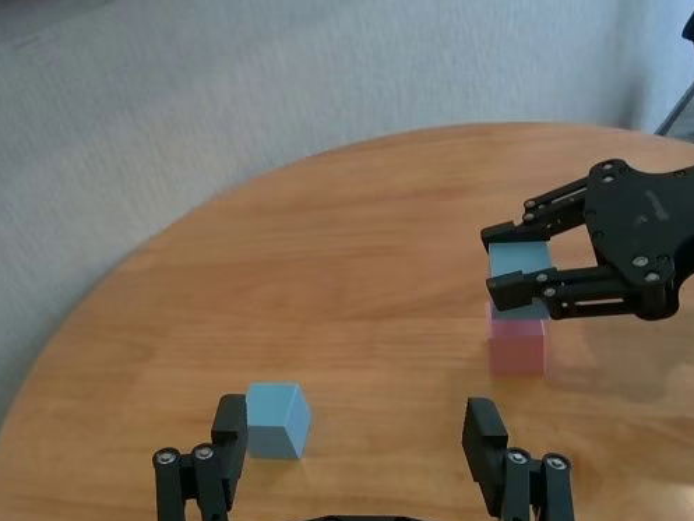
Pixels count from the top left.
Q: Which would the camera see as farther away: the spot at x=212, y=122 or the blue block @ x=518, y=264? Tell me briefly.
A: Farther: the spot at x=212, y=122
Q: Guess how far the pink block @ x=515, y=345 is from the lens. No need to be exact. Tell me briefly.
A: 31 cm from the camera.
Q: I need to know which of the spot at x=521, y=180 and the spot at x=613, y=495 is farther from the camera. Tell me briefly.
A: The spot at x=521, y=180, it's more distant.
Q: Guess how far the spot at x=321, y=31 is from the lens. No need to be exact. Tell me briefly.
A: 66 cm or so.
